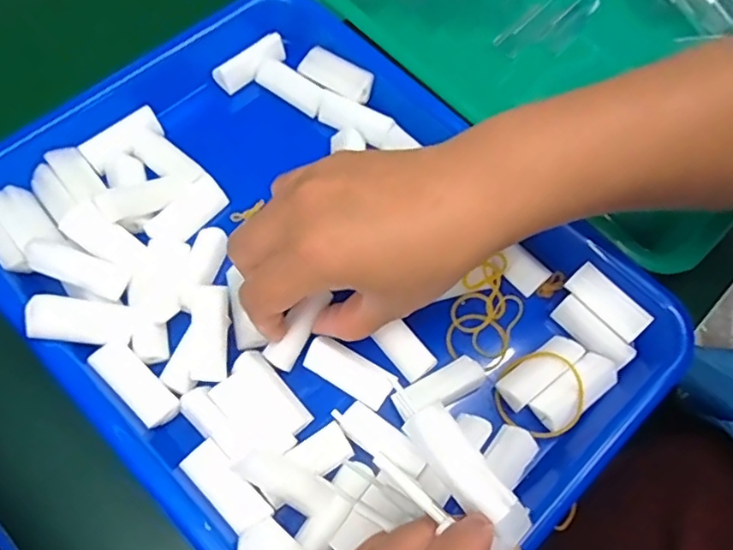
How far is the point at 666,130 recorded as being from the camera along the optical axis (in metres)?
0.244

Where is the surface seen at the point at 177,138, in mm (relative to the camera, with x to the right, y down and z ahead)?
(-116, -84, 372)

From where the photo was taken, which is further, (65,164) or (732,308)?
(732,308)

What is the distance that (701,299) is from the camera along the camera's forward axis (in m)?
0.402

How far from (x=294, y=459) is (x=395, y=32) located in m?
0.266

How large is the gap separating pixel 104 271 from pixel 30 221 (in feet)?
0.171

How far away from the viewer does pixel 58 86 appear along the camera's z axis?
1199mm

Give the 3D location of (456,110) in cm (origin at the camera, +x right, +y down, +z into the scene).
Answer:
(5.4, -9.6, 35.2)

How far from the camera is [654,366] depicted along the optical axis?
29.7cm

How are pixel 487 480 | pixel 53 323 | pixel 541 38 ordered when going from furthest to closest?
pixel 541 38
pixel 53 323
pixel 487 480

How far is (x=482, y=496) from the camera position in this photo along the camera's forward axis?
19.2cm

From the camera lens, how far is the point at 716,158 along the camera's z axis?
0.244 m

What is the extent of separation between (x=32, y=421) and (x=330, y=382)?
15.2cm

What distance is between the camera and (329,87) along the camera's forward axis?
0.363 meters

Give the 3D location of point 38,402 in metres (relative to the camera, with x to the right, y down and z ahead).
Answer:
(-0.170, 0.066, 0.302)

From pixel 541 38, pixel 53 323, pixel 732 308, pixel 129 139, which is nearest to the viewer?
pixel 53 323

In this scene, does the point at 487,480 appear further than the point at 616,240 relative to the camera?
No

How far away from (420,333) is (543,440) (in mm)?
82

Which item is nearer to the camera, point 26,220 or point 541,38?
point 26,220

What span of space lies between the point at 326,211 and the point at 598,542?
0.217 meters

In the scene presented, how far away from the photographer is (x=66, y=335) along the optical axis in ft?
0.907

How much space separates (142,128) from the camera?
337 mm

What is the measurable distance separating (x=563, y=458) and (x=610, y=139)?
0.501ft
